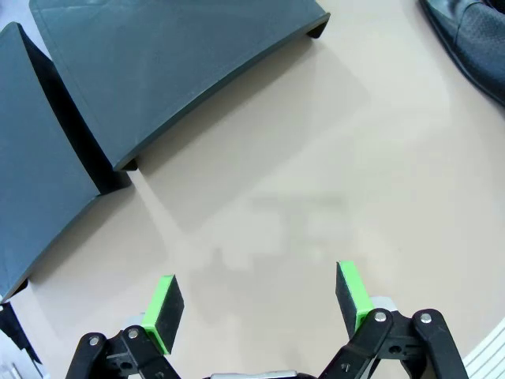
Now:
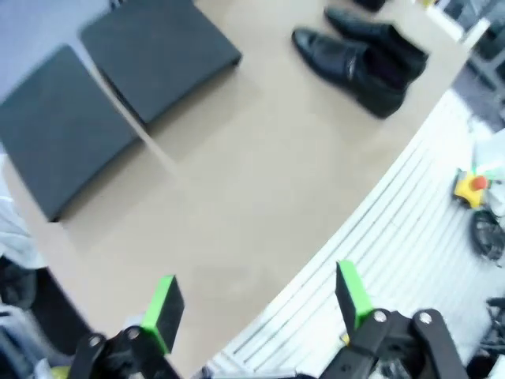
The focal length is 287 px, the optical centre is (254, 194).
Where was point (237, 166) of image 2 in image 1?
[300, 255]
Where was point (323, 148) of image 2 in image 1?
[464, 228]
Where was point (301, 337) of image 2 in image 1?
out of view
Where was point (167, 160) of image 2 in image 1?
[168, 224]
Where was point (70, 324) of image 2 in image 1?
hidden
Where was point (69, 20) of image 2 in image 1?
out of view
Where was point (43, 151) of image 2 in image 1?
out of view
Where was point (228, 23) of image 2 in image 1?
out of view
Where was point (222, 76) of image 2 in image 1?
[287, 52]
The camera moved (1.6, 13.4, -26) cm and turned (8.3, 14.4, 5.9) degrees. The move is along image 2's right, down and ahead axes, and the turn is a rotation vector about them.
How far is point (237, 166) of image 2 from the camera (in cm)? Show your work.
Match in image 1: (300, 255)
Lens distortion: small
With the camera's turn undone = (300, 255) rotated by (-8.3, -14.4, -5.9) degrees = (236, 298)
Shift in y = 298 - 166 = 132 px
Pixels from centre = 298 - 194 = 104 px
Depth = (focal length * move down - pixels from centre * move ahead) / shift = (287 * 13.4 - 104 * (-26)) / 132 = (3845.8 - (-2704)) / 132 = 6549.8 / 132 = 49.6 cm
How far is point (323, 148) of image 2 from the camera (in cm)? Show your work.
Match in image 1: (464, 228)
Lens distortion: too large to triangulate
Estimated depth ≈ 51.4 cm
